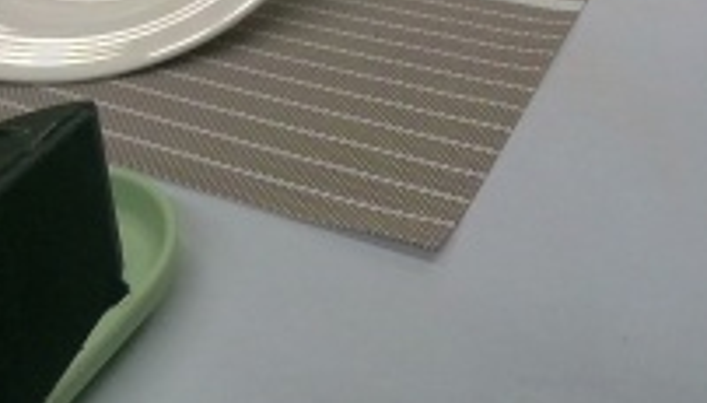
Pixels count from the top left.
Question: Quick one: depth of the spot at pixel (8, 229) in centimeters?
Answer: 7

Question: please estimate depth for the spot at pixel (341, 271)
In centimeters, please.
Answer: 21

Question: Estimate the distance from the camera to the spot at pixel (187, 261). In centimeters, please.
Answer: 22

